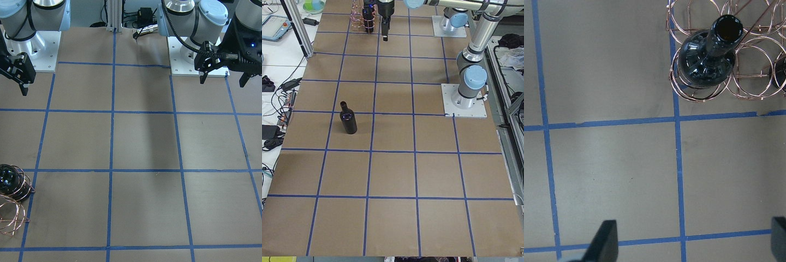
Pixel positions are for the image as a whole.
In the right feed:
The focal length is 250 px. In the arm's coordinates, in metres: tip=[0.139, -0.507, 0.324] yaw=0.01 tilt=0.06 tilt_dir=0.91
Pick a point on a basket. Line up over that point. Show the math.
Basket: at (743, 82)
Where the gripper would land: (674, 154)
Gap right in the picture ≈ 0.134 m
Gap up in the picture ≈ 0.136 m
Picture right, in the arm's axes = (cos(yaw), sin(yaw)) = (cos(0.01), sin(0.01)) = (1.000, 0.010)
Picture up, in the arm's axes = (-sin(yaw), cos(yaw)) = (-0.010, 1.000)
Move = gap right × picture right + gap up × picture up = 0.134 × (1.000, 0.010) + 0.136 × (-0.010, 1.000) = (0.133, 0.137) m
New position = tip + move = (0.139, -0.507) + (0.133, 0.137) = (0.272, -0.370) m
Distance to move = √(0.133² + 0.137²) = 0.191 m
Lined up before moving (within 0.02 m)? 0.191 ≥ 0.02, so no
